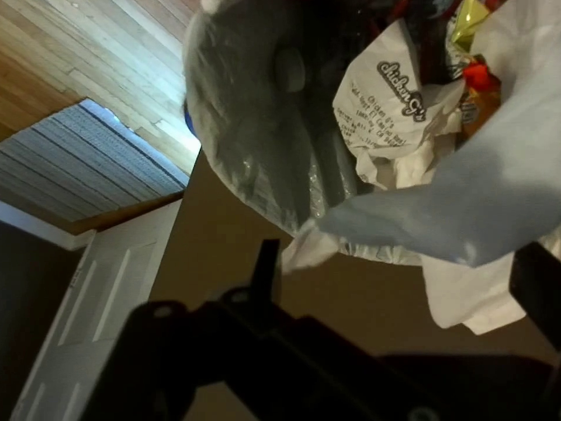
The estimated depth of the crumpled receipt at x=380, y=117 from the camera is 1 foot.
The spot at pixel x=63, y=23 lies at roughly 5 feet from the camera.
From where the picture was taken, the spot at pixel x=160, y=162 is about 7 feet away.
